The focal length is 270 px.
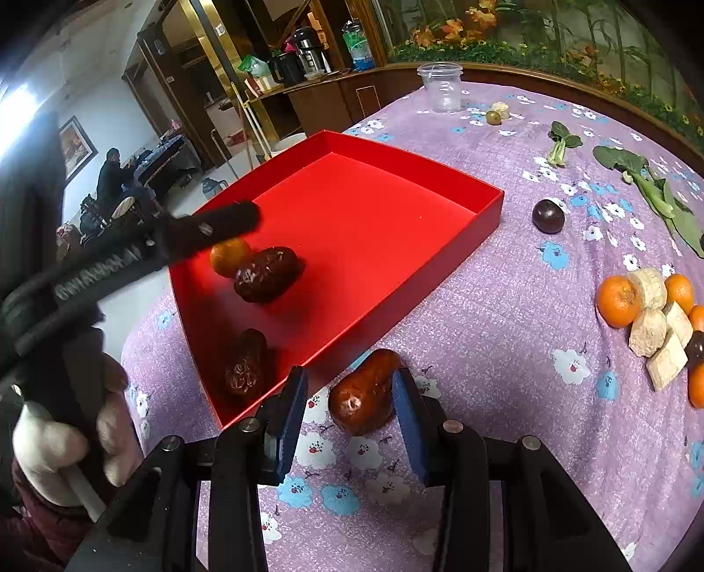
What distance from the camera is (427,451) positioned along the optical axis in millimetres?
64

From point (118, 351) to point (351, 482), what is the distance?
2.292 meters

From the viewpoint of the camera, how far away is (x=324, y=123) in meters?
1.354

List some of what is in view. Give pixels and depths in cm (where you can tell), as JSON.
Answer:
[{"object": "clear cup", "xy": [442, 88]}, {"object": "glossy red date", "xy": [362, 398], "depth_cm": 10.8}, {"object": "dark red date", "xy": [266, 274], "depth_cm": 18.3}, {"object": "dark plum", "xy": [548, 216], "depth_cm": 15.8}, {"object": "red tray", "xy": [440, 260], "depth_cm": 15.2}]

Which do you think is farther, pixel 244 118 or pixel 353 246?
pixel 244 118

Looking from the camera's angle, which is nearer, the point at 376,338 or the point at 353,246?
the point at 376,338

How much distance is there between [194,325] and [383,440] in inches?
6.36

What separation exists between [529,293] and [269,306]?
18.3cm

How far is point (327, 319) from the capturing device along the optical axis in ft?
0.582

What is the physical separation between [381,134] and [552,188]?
248 millimetres

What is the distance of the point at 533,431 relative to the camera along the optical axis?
10.4cm

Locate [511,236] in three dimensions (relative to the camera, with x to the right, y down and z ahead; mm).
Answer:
(127, -51, 176)

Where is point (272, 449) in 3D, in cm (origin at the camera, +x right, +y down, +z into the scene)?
(-2.2, 4.3, 6.9)

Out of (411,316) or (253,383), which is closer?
(253,383)

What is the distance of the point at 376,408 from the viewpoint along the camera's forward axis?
4.31 inches

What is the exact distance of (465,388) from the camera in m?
0.131

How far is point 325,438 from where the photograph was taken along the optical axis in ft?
0.447

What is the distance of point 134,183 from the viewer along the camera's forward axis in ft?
6.995
